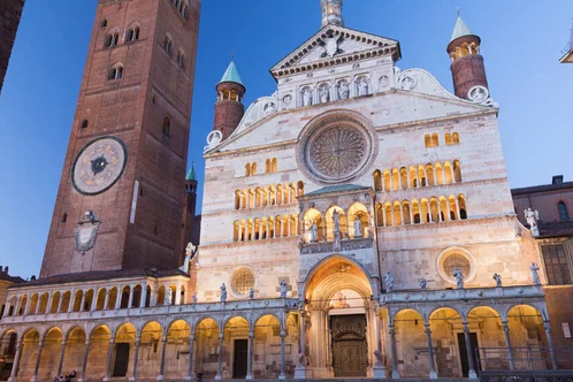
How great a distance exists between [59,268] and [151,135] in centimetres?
1300

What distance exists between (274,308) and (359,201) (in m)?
8.43

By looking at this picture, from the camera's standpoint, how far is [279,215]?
109ft

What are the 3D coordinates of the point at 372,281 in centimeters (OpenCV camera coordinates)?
(500, 525, 2724)

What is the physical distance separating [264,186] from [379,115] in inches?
385

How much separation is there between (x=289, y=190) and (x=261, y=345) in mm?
10657

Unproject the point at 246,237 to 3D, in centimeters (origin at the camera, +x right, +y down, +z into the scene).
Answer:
(-281, 329, 3335)

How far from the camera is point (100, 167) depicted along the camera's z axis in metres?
39.7

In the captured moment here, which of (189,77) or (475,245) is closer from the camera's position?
(475,245)

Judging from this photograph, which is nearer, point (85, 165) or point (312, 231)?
point (312, 231)

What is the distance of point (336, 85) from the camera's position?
35400 millimetres

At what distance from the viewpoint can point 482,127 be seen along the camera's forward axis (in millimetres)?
30023

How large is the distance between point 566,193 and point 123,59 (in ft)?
136

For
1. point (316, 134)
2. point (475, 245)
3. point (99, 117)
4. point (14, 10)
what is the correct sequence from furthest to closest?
point (99, 117)
point (316, 134)
point (475, 245)
point (14, 10)

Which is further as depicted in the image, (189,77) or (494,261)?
(189,77)

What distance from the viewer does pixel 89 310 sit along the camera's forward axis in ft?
113

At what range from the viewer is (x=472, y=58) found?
115ft

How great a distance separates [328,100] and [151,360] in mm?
22358

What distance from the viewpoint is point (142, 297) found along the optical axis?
3220 centimetres

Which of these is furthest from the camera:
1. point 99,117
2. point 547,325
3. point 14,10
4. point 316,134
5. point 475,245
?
point 99,117

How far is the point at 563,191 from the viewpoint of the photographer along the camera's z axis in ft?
130

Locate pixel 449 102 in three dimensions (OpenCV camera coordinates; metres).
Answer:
(11.08, -5.99, 31.34)

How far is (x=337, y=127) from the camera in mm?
34482
